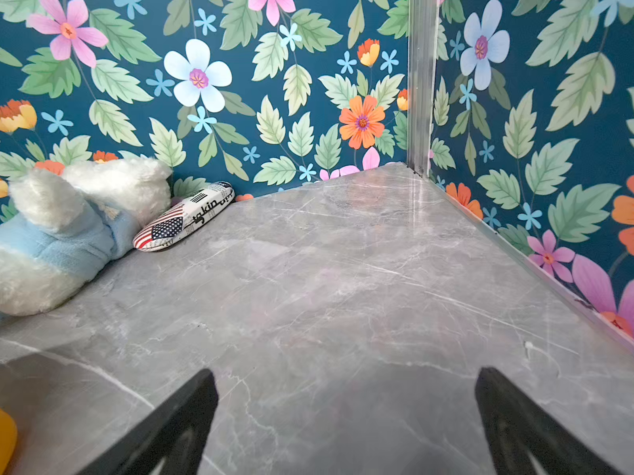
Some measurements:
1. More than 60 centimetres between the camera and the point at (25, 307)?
no
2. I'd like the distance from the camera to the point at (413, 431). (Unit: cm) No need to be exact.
about 17 centimetres
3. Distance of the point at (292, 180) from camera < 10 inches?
no
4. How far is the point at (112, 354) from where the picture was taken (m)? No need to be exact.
about 0.26 metres
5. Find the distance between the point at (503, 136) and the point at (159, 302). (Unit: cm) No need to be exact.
about 44 centimetres
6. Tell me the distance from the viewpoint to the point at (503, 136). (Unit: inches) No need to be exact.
about 12 inches
